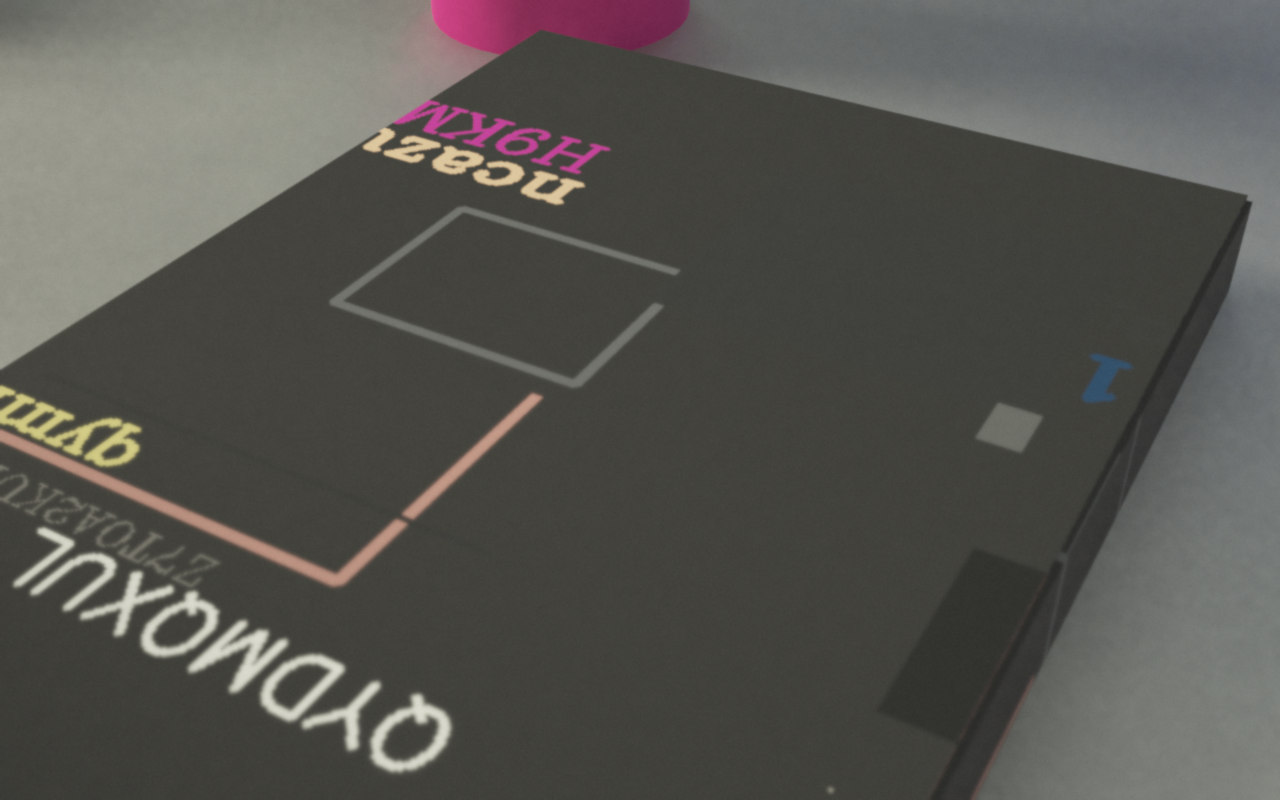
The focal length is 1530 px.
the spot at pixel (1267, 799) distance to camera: 17.8 cm.
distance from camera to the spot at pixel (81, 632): 17.4 cm.
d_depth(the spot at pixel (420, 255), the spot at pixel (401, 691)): 7.5 cm.
